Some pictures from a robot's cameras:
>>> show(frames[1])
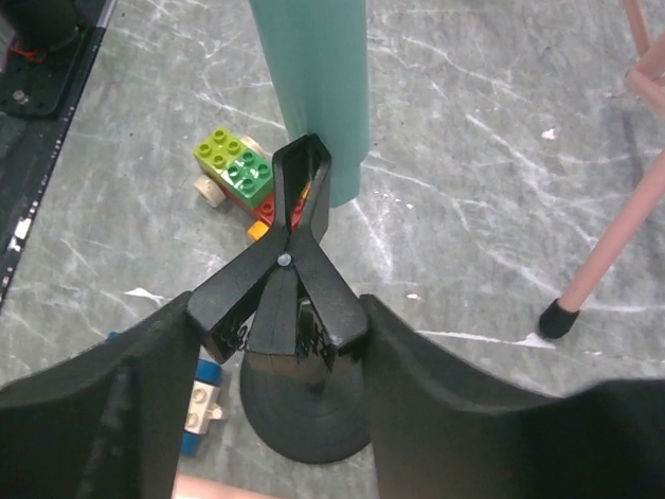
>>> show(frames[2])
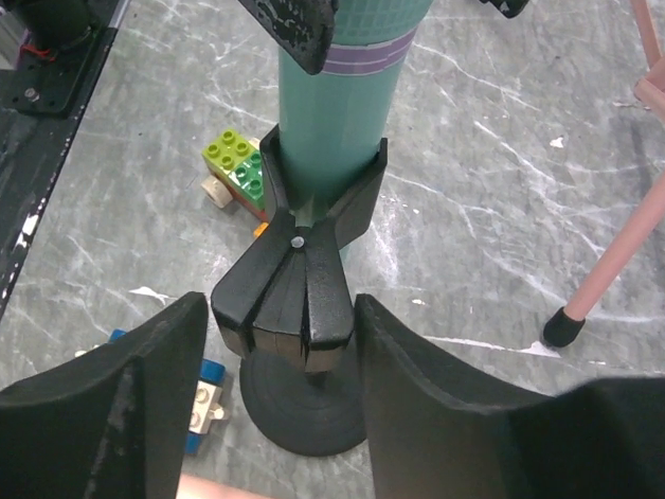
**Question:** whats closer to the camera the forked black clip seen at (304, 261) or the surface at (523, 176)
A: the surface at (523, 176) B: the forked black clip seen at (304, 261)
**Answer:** B

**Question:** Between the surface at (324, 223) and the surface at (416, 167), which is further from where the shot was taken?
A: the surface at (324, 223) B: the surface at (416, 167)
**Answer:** B

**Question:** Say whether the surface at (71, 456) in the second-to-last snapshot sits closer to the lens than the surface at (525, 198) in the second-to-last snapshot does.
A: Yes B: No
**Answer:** A

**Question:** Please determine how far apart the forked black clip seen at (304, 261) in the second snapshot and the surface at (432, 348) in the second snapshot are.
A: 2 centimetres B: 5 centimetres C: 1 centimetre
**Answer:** B

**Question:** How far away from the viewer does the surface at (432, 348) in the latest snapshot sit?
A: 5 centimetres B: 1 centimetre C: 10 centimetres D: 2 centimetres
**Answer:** C

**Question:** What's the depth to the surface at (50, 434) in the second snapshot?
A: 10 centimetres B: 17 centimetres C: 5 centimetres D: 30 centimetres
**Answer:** C

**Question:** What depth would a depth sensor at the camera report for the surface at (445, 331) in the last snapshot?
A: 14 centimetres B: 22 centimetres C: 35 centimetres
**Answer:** C

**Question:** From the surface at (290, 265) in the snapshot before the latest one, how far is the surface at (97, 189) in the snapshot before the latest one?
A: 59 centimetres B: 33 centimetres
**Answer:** B

